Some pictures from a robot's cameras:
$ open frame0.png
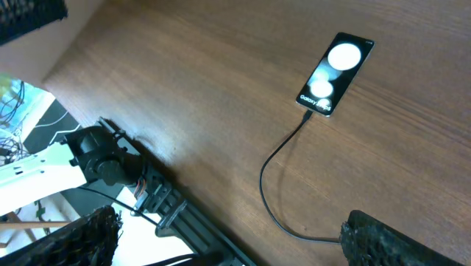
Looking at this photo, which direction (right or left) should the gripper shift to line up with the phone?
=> right
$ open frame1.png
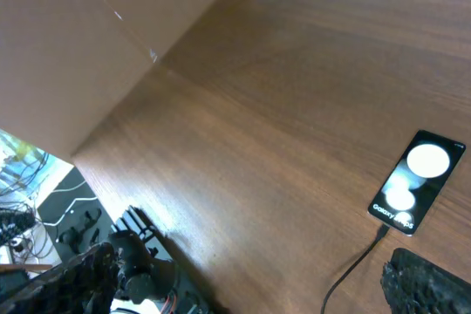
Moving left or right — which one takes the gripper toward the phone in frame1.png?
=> right
